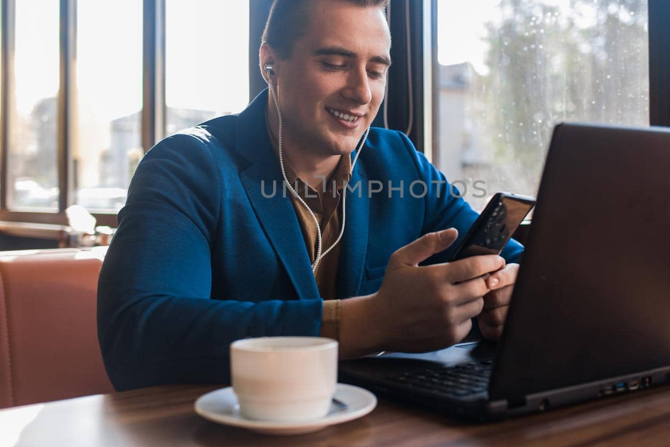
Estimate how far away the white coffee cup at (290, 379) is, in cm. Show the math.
Endpoints: (231, 379), (336, 379)
True size ≈ 9.2 cm
Apparent size = 336 - 231 = 105 px
Focal length ≈ 720 px
Distance from the camera = focal length * true size / apparent size = 720 * 9.2 / 105 = 63.1 cm
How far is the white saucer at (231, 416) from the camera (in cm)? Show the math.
Endpoints: (194, 410), (377, 404)
True size ≈ 16.7 cm
Apparent size = sqrt((377 - 194)^2 + (410 - 404)^2) = 183 px
Distance from the camera = focal length * true size / apparent size = 720 * 16.7 / 183 = 65.7 cm
